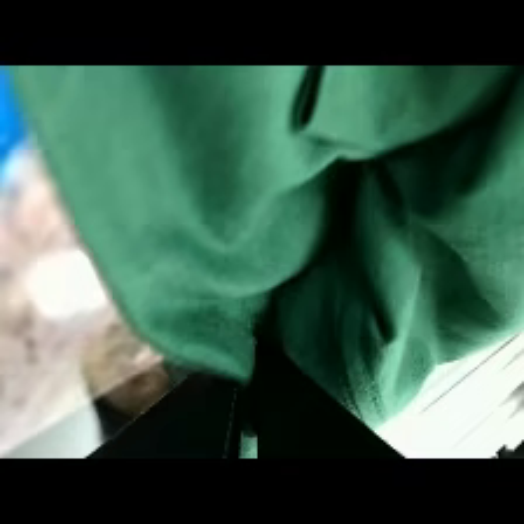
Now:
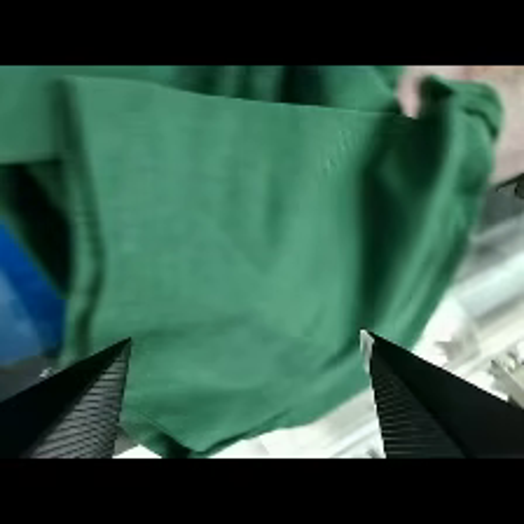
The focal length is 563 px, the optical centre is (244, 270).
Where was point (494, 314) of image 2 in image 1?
out of view
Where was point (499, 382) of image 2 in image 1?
out of view
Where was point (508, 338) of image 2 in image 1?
out of view
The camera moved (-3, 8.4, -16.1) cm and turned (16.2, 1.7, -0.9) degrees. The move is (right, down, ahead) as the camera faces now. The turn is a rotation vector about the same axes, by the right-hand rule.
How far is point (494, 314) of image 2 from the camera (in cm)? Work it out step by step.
Match in image 1: out of view, so can't triangulate
Depth by eye ≈ 52.0 cm
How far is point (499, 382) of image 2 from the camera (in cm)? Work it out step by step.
Match in image 1: out of view, so can't triangulate
Depth by eye ≈ 52.0 cm
